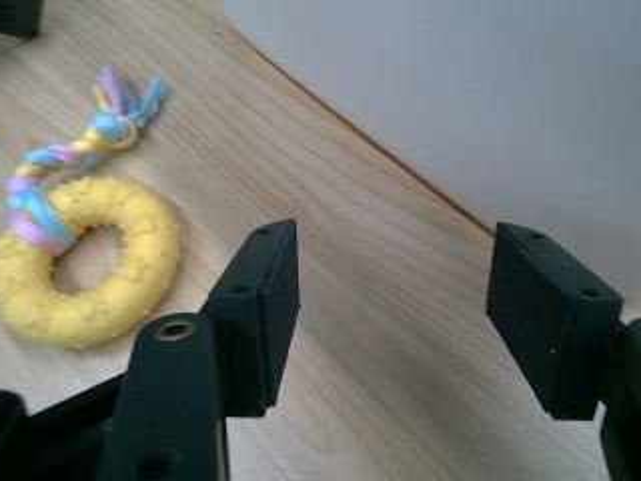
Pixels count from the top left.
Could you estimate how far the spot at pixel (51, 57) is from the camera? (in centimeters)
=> Roughly 25.0 cm
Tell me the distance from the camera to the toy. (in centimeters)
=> Roughly 18.8 cm
